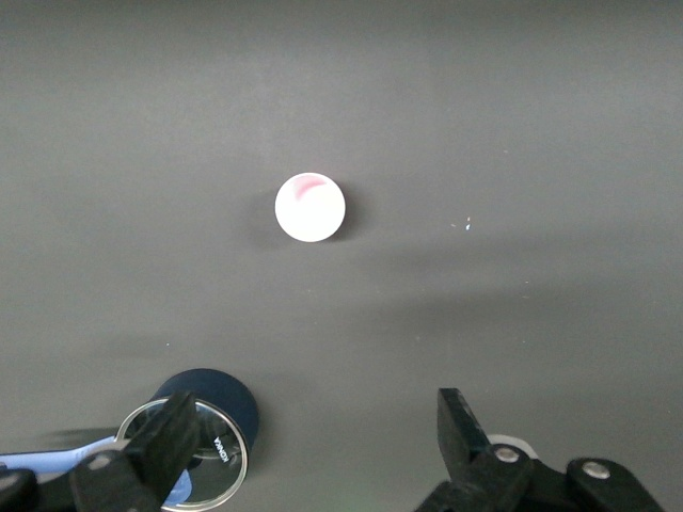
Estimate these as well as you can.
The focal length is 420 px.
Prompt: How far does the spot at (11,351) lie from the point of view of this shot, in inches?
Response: It's 23.3 in away.

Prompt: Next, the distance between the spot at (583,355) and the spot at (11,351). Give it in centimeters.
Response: I'd say 81.4 cm.

